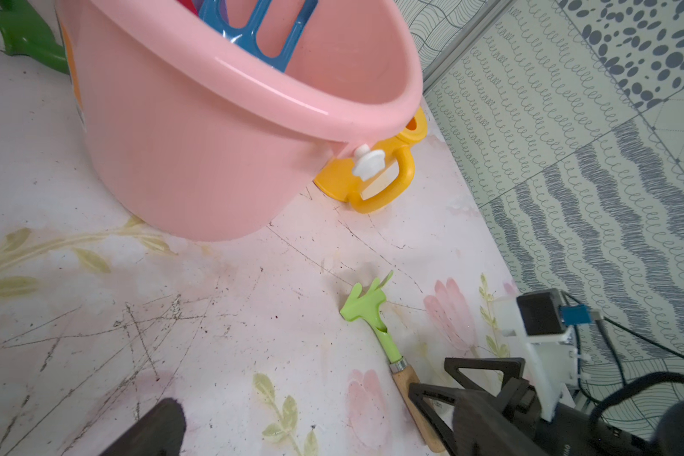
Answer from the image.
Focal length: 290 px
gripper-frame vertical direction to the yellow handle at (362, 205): down
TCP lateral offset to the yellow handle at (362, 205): right by 5.4 cm
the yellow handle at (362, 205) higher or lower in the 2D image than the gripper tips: higher
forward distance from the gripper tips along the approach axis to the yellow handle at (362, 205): 27.4 cm
